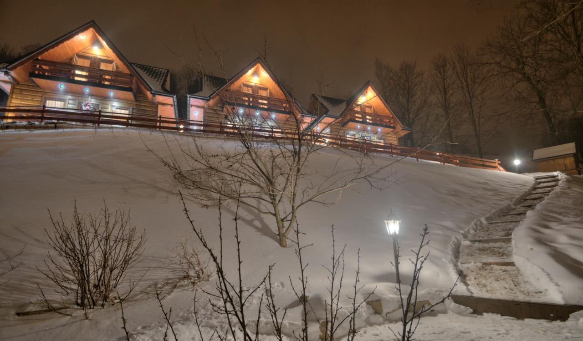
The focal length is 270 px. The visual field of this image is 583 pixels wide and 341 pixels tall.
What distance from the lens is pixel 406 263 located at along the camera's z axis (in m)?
5.93

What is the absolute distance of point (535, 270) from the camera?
5148mm

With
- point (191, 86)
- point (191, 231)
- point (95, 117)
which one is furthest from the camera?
point (191, 86)

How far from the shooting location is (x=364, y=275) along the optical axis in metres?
5.44

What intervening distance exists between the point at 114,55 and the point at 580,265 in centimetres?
2319

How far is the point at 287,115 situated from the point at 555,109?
1480cm

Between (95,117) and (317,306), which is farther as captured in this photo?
(95,117)

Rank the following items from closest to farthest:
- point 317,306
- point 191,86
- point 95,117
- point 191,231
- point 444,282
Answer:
point 317,306, point 444,282, point 191,231, point 95,117, point 191,86

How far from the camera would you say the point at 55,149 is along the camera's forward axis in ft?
34.8

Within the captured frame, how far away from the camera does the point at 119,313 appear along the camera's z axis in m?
4.01

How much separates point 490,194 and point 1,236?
1609cm

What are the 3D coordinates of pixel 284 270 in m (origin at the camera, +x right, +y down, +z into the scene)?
(-0.13, 2.02, 5.56)

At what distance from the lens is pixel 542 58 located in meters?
12.0

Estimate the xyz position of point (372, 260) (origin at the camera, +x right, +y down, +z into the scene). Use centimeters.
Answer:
(179, 198, 608)

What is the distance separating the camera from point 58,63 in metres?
16.1

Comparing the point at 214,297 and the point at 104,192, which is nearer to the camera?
the point at 214,297

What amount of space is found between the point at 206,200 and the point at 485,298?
686 cm

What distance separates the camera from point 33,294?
4.27 m

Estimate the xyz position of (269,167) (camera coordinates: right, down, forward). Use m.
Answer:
(-0.82, -0.12, 10.45)

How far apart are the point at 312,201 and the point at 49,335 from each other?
674 cm

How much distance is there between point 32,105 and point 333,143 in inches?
709

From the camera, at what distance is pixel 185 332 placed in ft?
12.0
